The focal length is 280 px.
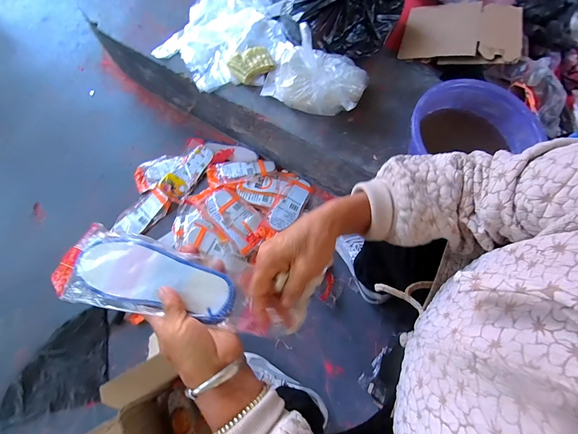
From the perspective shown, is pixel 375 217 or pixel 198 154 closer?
pixel 375 217

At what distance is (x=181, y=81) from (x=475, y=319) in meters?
0.830

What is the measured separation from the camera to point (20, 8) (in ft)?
3.243

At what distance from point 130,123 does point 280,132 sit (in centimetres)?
55.2

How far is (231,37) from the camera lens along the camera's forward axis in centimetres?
75.3

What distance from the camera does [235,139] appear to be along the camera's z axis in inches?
34.23

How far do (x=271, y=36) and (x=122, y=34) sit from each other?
0.408 m

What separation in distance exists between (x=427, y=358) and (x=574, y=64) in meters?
1.057

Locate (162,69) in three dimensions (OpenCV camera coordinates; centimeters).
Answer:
(-33.7, -39.3, 74.4)

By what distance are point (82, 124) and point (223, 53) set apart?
1.917ft

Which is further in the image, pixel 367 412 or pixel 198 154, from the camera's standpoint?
pixel 198 154

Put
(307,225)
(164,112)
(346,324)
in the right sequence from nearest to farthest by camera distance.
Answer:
(307,225), (346,324), (164,112)

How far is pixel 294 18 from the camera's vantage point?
0.692 metres

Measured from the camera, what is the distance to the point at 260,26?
2.558 feet

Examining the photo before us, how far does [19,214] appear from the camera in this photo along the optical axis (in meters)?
0.895

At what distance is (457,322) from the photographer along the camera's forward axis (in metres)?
0.237

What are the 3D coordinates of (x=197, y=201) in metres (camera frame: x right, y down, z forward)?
(-0.250, -0.043, 0.762)

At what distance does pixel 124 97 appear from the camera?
36.17 inches

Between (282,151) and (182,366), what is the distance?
625mm

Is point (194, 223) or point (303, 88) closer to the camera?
point (303, 88)

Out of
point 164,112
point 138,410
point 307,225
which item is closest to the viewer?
point 307,225

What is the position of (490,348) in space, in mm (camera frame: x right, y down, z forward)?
(139, 91, 194)

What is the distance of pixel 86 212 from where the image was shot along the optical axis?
0.924 meters
